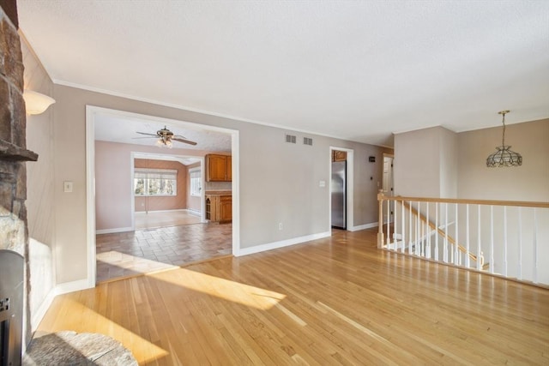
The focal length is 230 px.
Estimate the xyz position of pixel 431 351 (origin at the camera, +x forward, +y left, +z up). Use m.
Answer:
(1.66, -1.15, -1.24)

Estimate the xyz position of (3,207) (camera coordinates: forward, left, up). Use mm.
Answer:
(1294, 1555, -142)

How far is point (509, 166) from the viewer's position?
4469 millimetres

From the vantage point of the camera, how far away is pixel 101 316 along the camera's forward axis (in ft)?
6.95

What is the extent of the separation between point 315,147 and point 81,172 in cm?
403

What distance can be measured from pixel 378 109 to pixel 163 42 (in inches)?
121

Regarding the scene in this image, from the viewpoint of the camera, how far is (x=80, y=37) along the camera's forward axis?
1.78 meters

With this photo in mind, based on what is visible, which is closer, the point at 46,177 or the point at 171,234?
the point at 46,177

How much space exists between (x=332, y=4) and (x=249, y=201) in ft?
10.2

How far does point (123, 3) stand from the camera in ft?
4.78

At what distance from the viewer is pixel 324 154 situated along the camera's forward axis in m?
5.20

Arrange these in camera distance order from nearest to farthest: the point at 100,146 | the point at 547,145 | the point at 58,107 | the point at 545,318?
the point at 545,318 → the point at 58,107 → the point at 547,145 → the point at 100,146

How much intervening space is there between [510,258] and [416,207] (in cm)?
197

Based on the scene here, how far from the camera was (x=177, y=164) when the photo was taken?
1102 cm

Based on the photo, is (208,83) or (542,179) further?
(542,179)

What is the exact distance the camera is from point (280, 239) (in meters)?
4.50

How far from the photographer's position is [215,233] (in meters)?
5.78

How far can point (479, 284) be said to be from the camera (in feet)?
9.02

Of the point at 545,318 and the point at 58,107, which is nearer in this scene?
the point at 545,318

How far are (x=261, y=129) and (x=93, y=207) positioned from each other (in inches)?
109

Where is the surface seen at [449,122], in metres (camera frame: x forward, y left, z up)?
(4.30, -3.32, 1.16)

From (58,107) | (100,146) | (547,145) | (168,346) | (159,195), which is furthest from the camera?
(159,195)

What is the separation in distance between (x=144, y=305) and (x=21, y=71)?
2187mm
